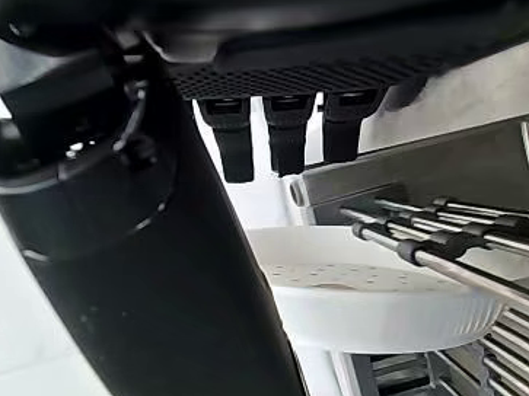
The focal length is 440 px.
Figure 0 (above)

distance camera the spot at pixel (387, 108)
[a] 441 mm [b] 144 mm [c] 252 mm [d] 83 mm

b

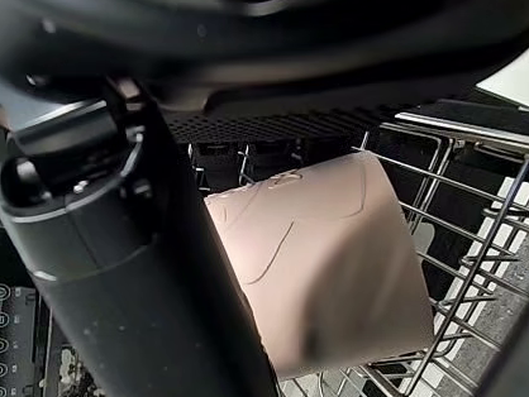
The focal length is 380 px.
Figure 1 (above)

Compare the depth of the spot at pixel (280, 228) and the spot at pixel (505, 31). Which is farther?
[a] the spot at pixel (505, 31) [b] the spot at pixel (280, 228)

b

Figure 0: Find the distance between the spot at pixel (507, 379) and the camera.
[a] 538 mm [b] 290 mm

b

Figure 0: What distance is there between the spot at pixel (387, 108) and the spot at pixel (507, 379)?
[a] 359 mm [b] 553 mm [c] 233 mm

c

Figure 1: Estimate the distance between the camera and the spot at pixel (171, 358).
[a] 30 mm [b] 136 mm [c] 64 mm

c

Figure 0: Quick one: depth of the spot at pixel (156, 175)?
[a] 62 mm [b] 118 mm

a

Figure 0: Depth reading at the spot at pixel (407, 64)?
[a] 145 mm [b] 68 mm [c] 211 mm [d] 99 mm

b

